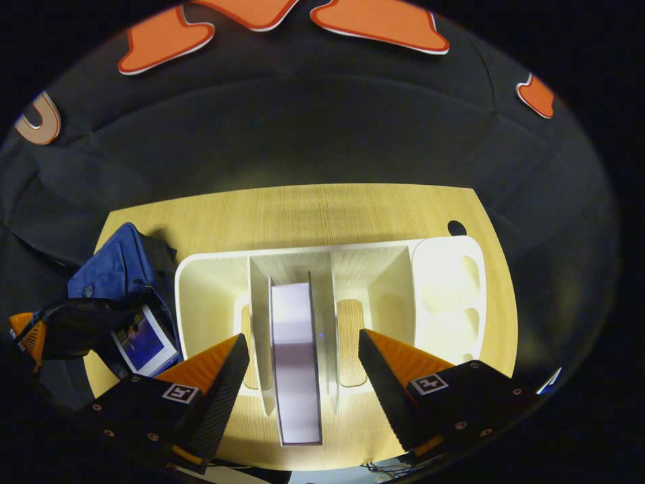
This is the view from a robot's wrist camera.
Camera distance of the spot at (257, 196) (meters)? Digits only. 0.448
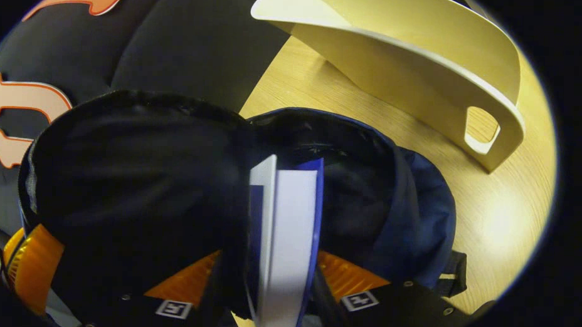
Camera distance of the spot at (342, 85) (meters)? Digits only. 0.292
